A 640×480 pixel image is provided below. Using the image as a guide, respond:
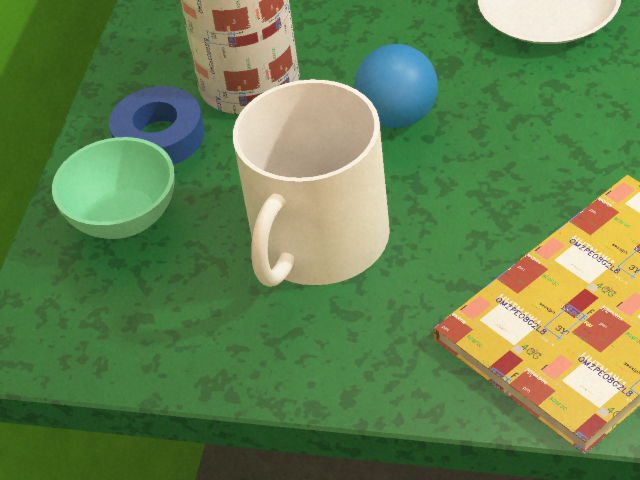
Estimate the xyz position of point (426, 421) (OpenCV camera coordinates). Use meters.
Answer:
(0.063, 0.107, 0.916)

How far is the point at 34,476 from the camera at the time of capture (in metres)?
1.443

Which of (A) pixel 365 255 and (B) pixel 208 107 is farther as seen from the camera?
(B) pixel 208 107

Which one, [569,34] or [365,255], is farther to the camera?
[569,34]

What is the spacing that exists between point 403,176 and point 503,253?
0.098 meters

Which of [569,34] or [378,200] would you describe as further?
[569,34]

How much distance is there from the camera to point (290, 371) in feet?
3.121

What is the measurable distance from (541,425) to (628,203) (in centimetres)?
17.7

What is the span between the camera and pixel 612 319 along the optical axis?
36.91 inches

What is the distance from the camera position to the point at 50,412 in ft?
3.158

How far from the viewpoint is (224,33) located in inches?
41.39

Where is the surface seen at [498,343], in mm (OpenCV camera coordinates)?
(107, 62, 934)

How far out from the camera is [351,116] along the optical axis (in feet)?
3.264

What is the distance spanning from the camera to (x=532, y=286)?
0.961m

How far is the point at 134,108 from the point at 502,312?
1.043ft

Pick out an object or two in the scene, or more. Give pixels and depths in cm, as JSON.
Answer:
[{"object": "mug", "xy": [316, 210], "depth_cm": 94.6}]

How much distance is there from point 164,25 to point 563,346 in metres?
0.438

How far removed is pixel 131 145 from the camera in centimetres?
106.0
